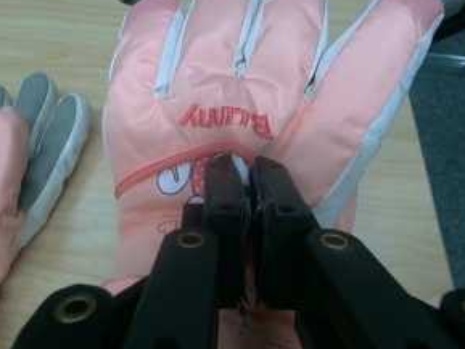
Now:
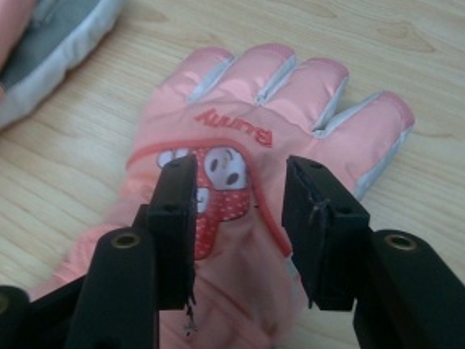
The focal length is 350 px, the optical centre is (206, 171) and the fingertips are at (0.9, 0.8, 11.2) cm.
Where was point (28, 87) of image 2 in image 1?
[40, 205]
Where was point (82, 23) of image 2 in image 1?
[67, 143]
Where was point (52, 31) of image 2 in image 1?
[45, 156]
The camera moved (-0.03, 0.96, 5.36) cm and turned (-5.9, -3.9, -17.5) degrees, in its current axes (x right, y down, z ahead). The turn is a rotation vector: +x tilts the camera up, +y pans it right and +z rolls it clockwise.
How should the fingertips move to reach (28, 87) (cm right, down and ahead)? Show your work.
In image 1: (40, 205)
Lens distortion: small
Corrected for the turn = (40, 205) rotated by (5.9, 3.9, 17.5) degrees = (71, 122)
Shift in x = 71 - 28 = 43 px
Pixels from centre = 71 - 206 = -135 px
Depth = (focal length × move right - pixels from centre × move ahead) / shift = (350 × (-0.03) - (-135) × 5.36) / 43 = (-10.5 - (-723.6)) / 43 = 713.1 / 43 = 16.6 cm
Right of the camera = (x - centre x) × depth / focal length = (28 - 206) × 16.6 / 350 = -8.4 cm
Down from the camera = (y - centre y) × depth / focal length = (87 - 171) × 16.6 / 350 = -4.0 cm
From the fingertips = (right, down, depth) - fingertips = (-8.4, -4.0, 16.6) - (0.9, 0.8, 11.2) = (-9.3, -4.8, 5.4) cm
Between the fingers? no
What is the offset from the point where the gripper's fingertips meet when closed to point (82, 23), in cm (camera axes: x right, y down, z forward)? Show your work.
In image 1: (67, 143)
Lens distortion: small
Corrected for the turn = (67, 143) rotated by (5.9, 3.9, 17.5) degrees = (111, 71)
Shift in y = 71 - 23 = 48 px
Pixels from centre = 71 - 171 = -100 px
Depth = (focal length × move down - pixels from centre × move ahead) / shift = (350 × 0.96 - (-100) × 5.36) / 48 = (336 - (-536)) / 48 = 872 / 48 = 18.2 cm
Right of the camera = (x - centre x) × depth / focal length = (82 - 206) × 18.2 / 350 = -6.4 cm
Down from the camera = (y - centre y) × depth / focal length = (23 - 171) × 18.2 / 350 = -7.7 cm
From the fingertips = (right, down, depth) - fingertips = (-6.4, -7.7, 18.2) - (0.9, 0.8, 11.2) = (-7.3, -8.5, 7.0) cm
Between the fingers? no
